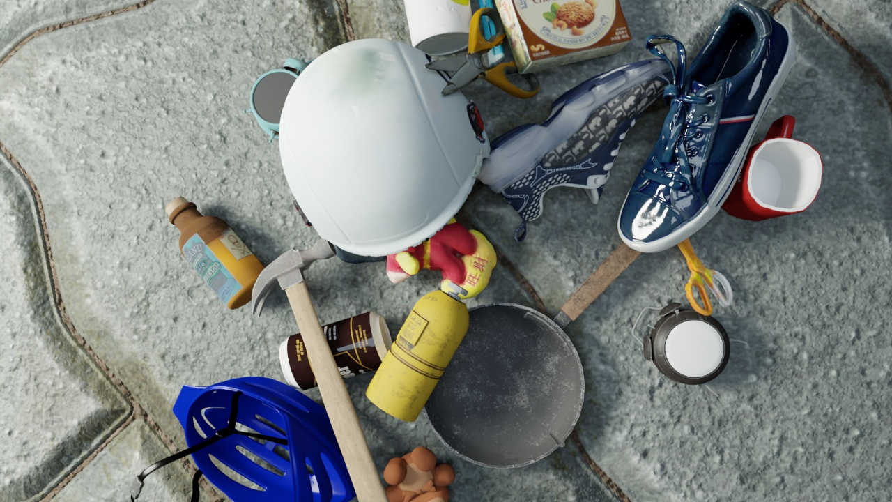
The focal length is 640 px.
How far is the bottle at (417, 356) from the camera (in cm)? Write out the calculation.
Edge pixels: (452, 297), (386, 413)
Real size across the line of sight ≈ 15.8 cm
Size in pixels = sqrt((452 - 386)^2 + (413 - 297)^2) = 133 px
Depth = focal length * real size / size in pixels = 640 * 15.8 / 133 = 76.0 cm
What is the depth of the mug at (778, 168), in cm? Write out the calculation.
Edge pixels: (792, 116), (741, 218)
Real size across the line of sight ≈ 13.4 cm
Size in pixels = sqrt((792 - 741)^2 + (218 - 116)^2) = 114 px
Depth = focal length * real size / size in pixels = 640 * 13.4 / 114 = 75.2 cm
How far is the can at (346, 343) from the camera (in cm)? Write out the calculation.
Edge pixels: (281, 369), (390, 335)
Real size across the line of sight ≈ 14.3 cm
Size in pixels = sqrt((390 - 281)^2 + (369 - 335)^2) = 114 px
Depth = focal length * real size / size in pixels = 640 * 14.3 / 114 = 80.3 cm
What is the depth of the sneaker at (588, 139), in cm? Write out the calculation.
Edge pixels: (493, 190), (674, 71)
Real size across the line of sight ≈ 26.5 cm
Size in pixels = sqrt((674 - 493)^2 + (190 - 71)^2) = 217 px
Depth = focal length * real size / size in pixels = 640 * 26.5 / 217 = 78.2 cm
